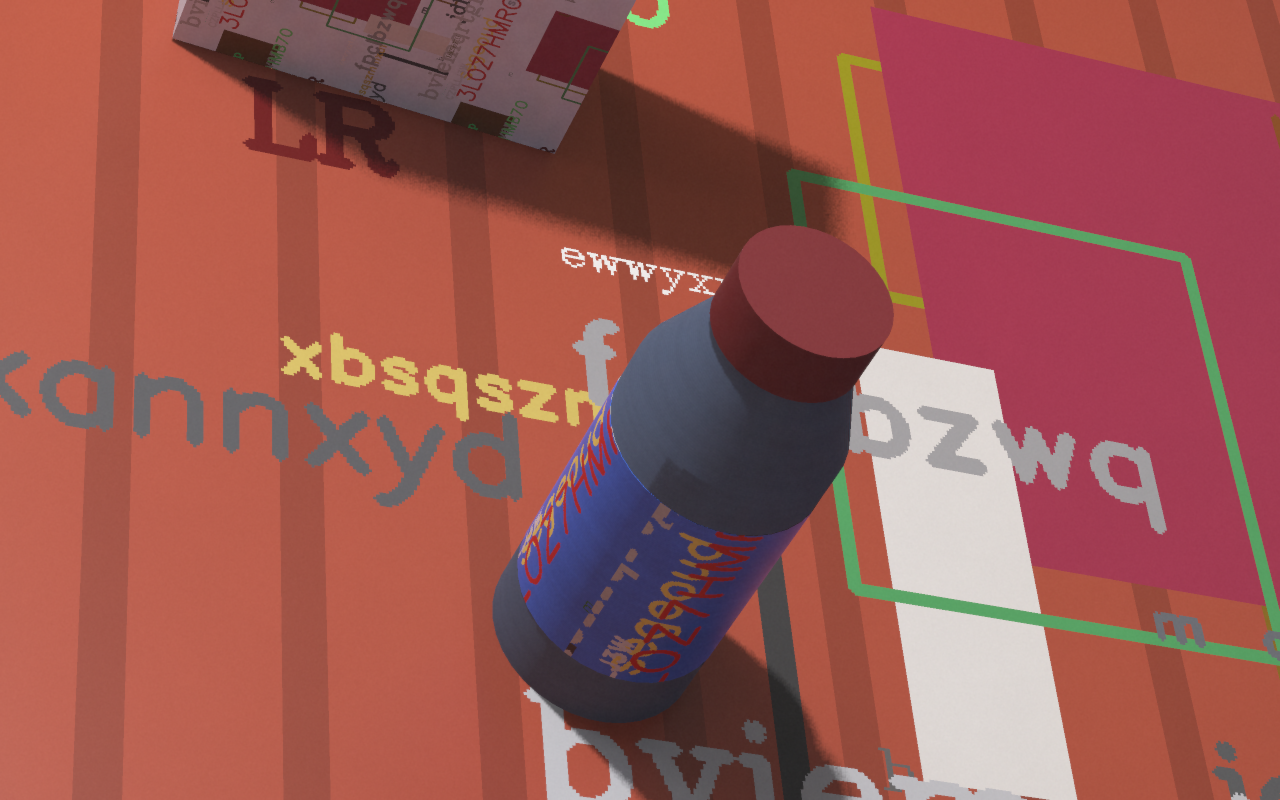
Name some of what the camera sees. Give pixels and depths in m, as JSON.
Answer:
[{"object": "bottle", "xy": [693, 479], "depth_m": 0.557}]

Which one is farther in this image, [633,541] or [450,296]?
[450,296]

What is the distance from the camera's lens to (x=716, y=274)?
702 millimetres

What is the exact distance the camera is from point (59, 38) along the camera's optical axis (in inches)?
26.37

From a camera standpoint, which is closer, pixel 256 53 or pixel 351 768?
pixel 351 768

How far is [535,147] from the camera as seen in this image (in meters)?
0.703

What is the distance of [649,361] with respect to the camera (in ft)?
1.846

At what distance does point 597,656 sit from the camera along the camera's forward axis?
0.596 m

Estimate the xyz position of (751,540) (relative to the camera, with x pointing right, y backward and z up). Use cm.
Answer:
(2.0, -56.8, -2.6)

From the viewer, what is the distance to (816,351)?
538mm

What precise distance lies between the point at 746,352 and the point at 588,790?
105 millimetres

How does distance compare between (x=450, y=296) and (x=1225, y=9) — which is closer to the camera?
(x=450, y=296)

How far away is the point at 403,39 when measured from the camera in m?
0.680

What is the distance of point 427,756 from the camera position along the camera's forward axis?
59.1cm

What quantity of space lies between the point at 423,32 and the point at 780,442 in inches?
6.66

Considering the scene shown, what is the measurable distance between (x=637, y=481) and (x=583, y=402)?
0.324 ft

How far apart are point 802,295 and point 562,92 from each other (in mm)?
160

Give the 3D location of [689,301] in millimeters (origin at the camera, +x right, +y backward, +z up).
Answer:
(11, -693, 22)
